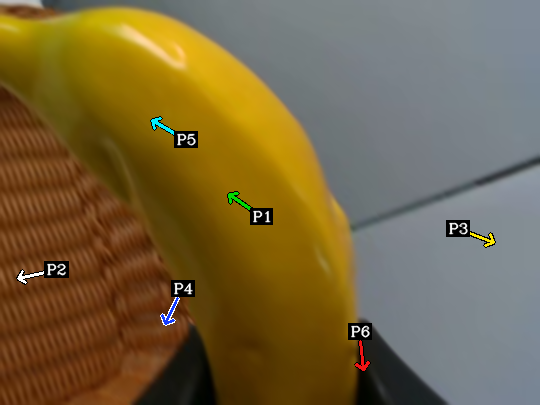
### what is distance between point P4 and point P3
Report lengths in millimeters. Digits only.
401

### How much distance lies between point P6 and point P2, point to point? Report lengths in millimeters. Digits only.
346

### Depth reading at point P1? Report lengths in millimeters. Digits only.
76

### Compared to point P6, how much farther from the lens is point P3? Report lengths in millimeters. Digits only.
504

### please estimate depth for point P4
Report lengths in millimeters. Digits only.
401

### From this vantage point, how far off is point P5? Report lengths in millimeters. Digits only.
72

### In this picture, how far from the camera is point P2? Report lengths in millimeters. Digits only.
381

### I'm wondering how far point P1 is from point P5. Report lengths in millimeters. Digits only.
15

